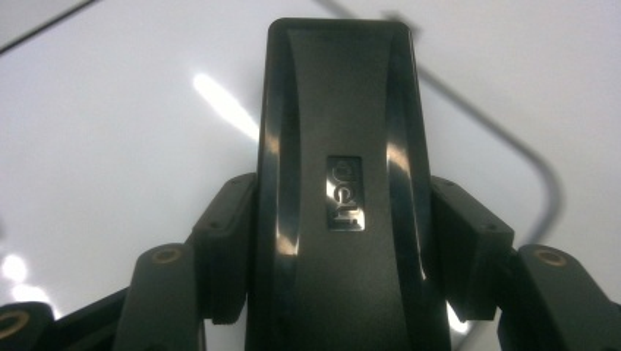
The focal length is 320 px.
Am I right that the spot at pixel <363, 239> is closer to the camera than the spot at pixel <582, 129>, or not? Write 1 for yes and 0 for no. 1
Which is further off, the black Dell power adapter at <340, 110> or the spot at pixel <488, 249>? black Dell power adapter at <340, 110>
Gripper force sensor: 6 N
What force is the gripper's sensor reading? The gripper force sensor reads 6 N.
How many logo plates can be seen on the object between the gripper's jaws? There is one logo plate.
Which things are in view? A black Dell-branded device, the dark jaws of a gripper, a dark cable and a glossy white surface are in view.
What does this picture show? A black object with a logo on it sits between the dark jaws of a gripper, above a shiny white surface with a dark cable on it.
